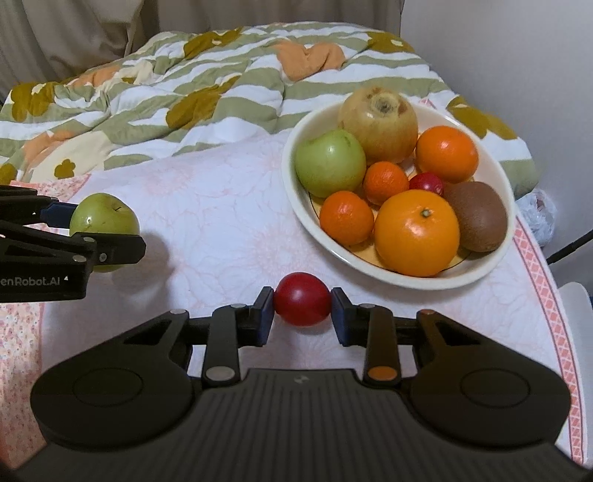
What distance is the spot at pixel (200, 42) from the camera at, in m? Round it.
0.81 metres
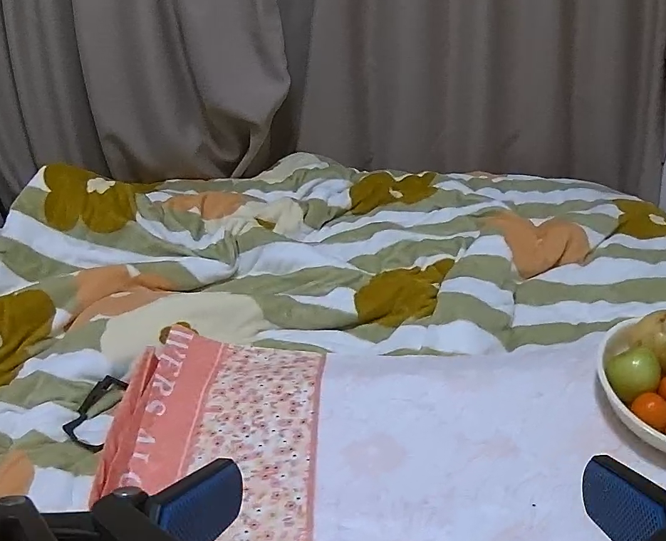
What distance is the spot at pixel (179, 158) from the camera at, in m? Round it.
1.45 metres
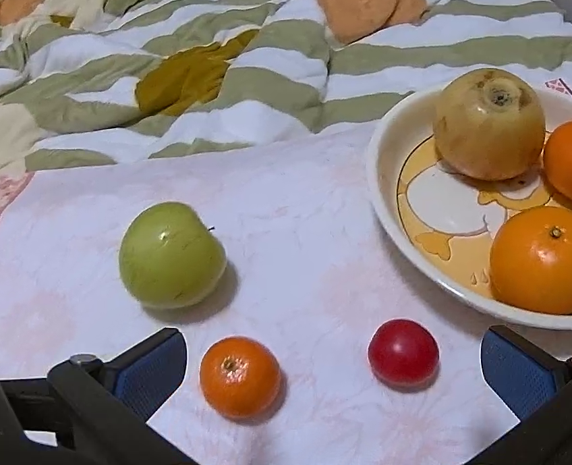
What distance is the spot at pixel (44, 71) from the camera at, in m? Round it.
0.78 metres
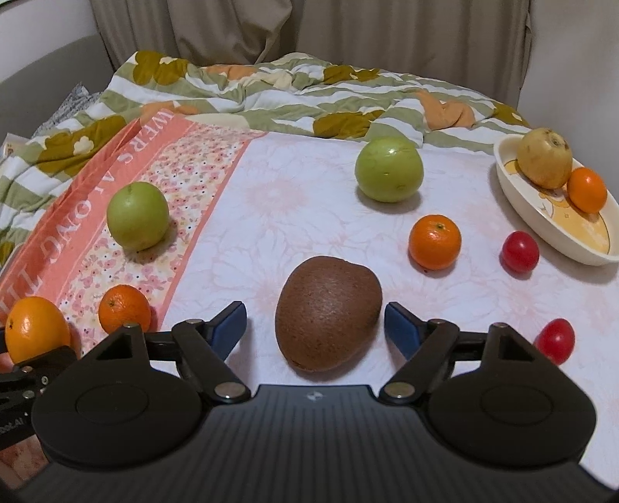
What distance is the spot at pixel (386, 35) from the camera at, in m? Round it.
1.05 metres
